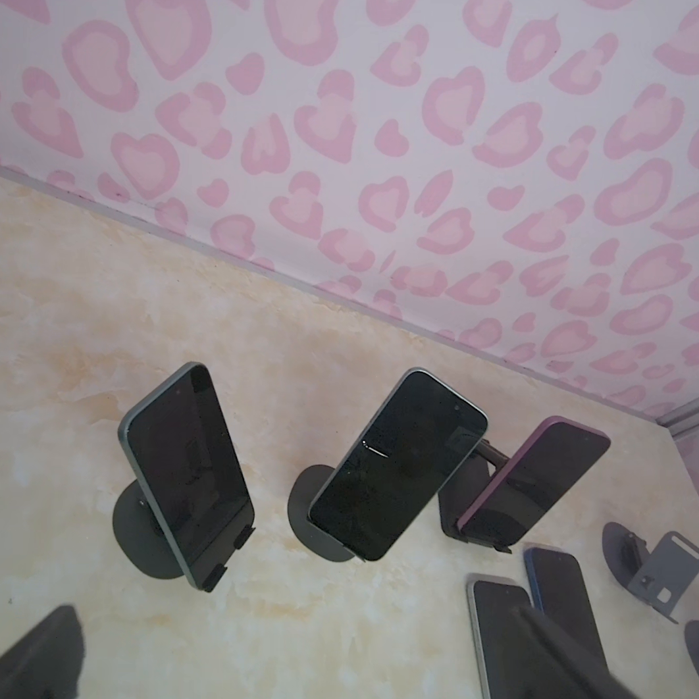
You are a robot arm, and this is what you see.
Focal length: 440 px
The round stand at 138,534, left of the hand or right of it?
left
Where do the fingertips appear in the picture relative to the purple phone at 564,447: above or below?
below
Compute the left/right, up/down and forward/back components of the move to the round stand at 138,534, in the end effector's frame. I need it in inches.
left by 4.6, down by 6.7 and forward by 7.8
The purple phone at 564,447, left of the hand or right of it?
right
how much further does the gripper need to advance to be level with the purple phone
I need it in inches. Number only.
10.0
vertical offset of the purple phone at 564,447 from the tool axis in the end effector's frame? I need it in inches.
down by 5.2
